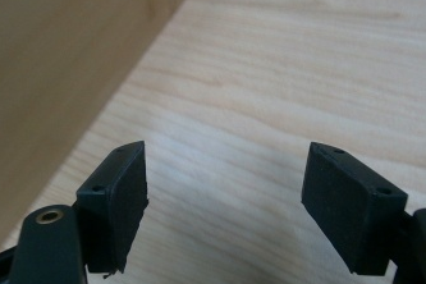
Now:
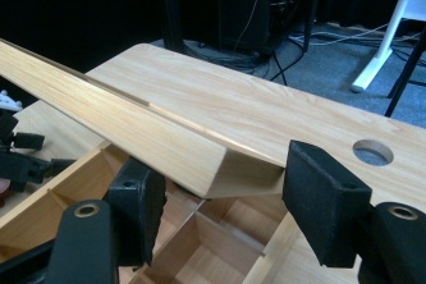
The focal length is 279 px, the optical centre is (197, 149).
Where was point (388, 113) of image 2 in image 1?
out of view
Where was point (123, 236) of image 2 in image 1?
on the gripper
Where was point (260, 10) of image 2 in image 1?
out of view
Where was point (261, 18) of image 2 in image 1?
out of view
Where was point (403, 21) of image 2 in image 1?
out of view
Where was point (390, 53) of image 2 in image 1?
out of view
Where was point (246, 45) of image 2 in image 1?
out of view
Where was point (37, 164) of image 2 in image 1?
out of view
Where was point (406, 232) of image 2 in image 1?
on the gripper
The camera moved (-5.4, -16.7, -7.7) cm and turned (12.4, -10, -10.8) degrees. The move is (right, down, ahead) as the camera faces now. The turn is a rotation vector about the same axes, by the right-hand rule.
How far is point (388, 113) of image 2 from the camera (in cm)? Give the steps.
Match in image 1: out of view, so can't triangulate
Depth by eye ≈ 110.6 cm
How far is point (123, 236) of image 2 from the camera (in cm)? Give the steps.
Match in image 1: it moves with the camera, so can't triangulate
Depth by eye ≈ 7.4 cm
